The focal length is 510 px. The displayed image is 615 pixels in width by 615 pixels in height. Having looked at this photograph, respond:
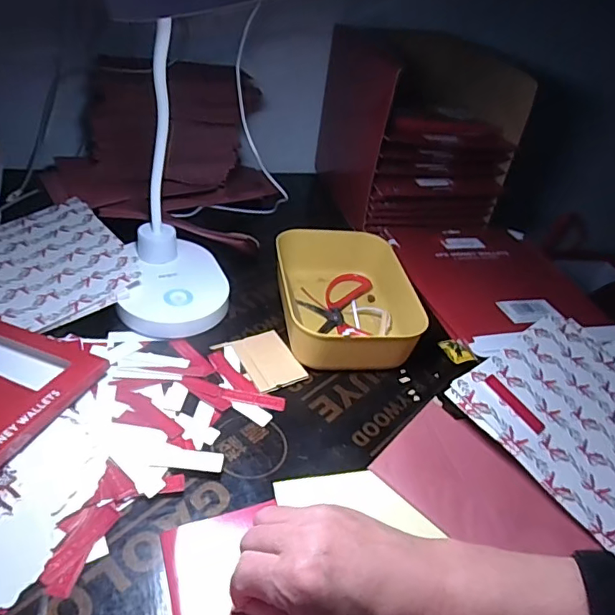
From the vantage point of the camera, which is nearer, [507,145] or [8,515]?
[8,515]

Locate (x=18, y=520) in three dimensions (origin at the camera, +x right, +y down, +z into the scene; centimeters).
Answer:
(-19.4, 14.4, 34.3)

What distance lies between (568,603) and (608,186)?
1079 mm

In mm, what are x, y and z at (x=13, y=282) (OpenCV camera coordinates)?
(-302, -25, 525)

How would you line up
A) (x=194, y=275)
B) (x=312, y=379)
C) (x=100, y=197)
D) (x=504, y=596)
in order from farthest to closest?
(x=100, y=197) → (x=194, y=275) → (x=312, y=379) → (x=504, y=596)

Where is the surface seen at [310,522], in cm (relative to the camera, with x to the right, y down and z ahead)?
(0.1, 12.7, 30.0)

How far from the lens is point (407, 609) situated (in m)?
0.272

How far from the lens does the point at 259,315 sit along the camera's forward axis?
1.841 ft

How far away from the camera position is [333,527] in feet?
0.978

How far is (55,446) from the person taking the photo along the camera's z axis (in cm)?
38.5

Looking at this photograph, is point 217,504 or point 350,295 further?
point 350,295

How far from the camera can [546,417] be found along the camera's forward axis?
0.440 metres

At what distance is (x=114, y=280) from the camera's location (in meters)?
0.518

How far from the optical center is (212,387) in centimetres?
46.8

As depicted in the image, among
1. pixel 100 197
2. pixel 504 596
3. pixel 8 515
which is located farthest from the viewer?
pixel 100 197

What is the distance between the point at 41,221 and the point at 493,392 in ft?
1.737

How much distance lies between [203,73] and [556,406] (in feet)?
2.038

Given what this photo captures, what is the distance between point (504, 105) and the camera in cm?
73.5

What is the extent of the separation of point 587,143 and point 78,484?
1170 millimetres

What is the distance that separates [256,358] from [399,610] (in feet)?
0.914

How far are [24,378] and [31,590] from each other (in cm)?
17.0

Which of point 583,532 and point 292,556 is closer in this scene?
point 292,556

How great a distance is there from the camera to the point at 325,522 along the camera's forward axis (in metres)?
0.299
